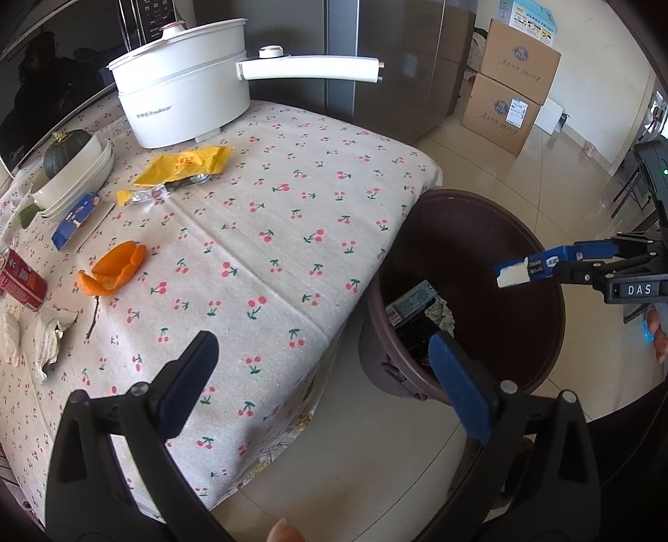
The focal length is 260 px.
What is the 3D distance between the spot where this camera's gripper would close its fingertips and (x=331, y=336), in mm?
51

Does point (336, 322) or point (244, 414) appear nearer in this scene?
point (244, 414)

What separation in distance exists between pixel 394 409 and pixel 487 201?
0.391 m

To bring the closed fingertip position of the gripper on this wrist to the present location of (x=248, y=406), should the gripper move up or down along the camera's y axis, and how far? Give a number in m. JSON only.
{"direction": "down", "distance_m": 0.057}

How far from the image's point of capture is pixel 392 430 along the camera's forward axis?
1.278 ft

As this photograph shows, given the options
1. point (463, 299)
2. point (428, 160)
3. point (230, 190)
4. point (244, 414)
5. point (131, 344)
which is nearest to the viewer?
point (244, 414)

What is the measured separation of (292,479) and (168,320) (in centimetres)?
38.5

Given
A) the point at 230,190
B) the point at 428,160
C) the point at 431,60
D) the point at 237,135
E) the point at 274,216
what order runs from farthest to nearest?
1. the point at 431,60
2. the point at 237,135
3. the point at 428,160
4. the point at 230,190
5. the point at 274,216

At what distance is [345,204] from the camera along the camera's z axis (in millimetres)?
239

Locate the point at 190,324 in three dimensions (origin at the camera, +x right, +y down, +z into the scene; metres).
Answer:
(-0.098, 0.046, 0.169)

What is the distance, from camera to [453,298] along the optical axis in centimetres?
42.6

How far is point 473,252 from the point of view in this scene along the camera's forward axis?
345mm

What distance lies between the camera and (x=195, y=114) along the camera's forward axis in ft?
0.944

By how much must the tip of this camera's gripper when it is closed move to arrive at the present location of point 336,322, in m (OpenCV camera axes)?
(0.010, 0.008, 0.049)

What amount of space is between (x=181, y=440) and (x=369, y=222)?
0.230 metres

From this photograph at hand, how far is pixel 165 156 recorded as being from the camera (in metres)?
0.274

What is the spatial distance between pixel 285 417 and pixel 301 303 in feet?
0.416

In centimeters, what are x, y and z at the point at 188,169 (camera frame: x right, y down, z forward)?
(-15.4, -10.7, 25.1)

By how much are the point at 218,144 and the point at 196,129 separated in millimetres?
46

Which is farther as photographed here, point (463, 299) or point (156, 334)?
point (463, 299)

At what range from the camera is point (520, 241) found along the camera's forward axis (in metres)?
0.276

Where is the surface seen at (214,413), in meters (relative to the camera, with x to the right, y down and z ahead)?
(-0.070, 0.098, 0.135)

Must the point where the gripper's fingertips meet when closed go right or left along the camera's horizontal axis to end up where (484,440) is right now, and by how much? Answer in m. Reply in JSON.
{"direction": "right", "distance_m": 0.049}

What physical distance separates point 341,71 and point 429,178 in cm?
19.6

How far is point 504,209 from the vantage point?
281mm

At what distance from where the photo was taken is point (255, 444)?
0.160m

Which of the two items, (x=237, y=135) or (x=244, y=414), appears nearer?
(x=244, y=414)
